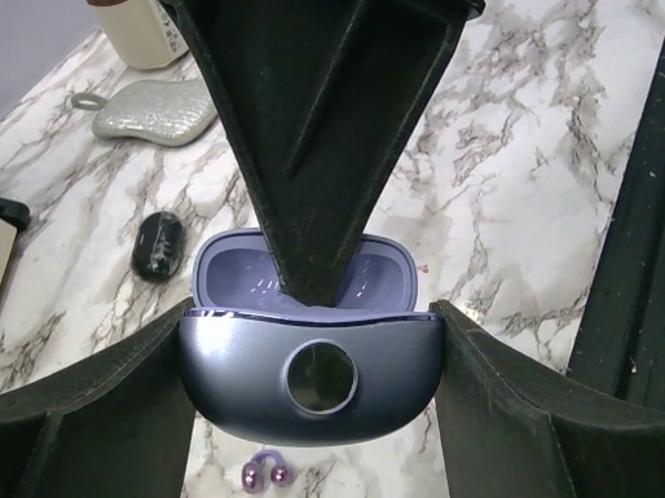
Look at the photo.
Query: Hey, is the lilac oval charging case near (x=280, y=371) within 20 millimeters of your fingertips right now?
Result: nope
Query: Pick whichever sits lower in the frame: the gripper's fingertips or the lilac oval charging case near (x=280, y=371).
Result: the lilac oval charging case near (x=280, y=371)
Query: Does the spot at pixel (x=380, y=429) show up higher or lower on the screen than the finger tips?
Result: lower
